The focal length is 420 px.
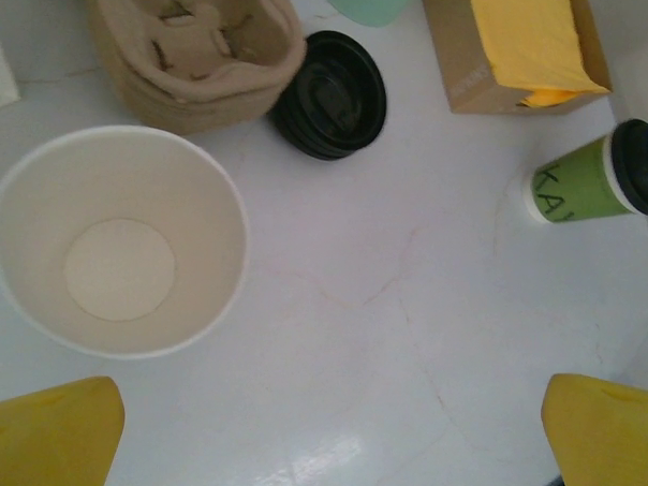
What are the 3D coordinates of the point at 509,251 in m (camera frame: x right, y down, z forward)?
(0.191, 0.009, 0.433)

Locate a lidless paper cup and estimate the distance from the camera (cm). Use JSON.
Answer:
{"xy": [115, 241], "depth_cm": 26.6}

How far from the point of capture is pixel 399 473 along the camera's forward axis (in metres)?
0.329

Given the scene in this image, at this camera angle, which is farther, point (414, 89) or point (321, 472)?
point (414, 89)

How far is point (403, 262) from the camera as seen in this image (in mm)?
368

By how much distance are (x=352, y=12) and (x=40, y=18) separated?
248mm

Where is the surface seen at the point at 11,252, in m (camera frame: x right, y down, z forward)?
(-0.109, 0.003, 0.146)

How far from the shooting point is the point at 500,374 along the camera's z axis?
39.7cm

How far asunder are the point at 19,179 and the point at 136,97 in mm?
99

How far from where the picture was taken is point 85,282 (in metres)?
0.254

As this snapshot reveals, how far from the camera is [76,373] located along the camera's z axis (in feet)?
0.801

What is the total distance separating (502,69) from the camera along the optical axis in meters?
0.403

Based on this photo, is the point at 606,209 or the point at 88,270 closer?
the point at 88,270

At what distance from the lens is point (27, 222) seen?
6.38 inches

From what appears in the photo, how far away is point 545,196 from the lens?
1.424 feet

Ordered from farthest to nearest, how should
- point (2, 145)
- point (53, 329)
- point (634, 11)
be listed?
point (634, 11) → point (2, 145) → point (53, 329)

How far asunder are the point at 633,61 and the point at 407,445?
64.1 centimetres

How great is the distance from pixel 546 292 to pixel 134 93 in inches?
16.90
